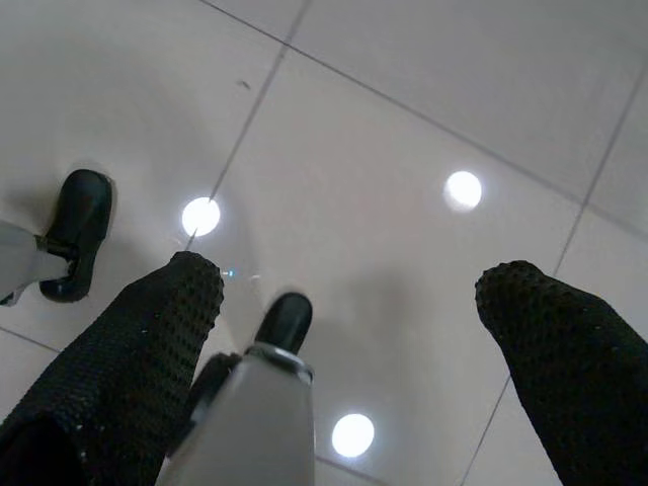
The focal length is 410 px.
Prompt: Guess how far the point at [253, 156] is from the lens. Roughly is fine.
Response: Depth: 603 mm.

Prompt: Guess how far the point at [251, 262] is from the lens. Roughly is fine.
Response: Depth: 605 mm.

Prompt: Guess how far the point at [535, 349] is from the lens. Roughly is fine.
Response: Depth: 80 mm.

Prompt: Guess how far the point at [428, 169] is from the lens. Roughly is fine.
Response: Depth: 634 mm.

